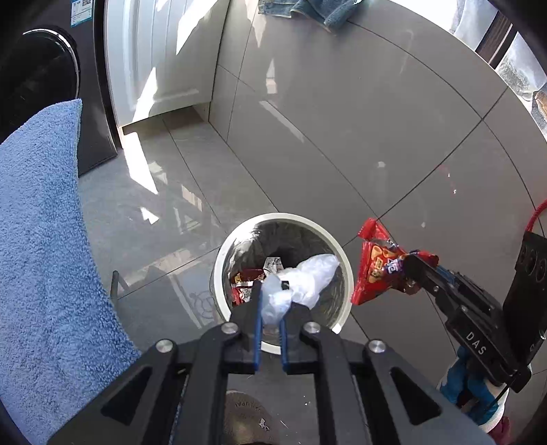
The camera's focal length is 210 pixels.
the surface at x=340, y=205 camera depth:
19.3 inches.
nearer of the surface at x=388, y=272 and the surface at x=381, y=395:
The surface at x=381, y=395.
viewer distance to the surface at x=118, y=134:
24.1 inches.
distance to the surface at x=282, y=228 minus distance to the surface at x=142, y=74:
-2.6 inches.
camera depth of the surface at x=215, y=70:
25.4 inches.
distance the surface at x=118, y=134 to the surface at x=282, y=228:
29.5 inches.
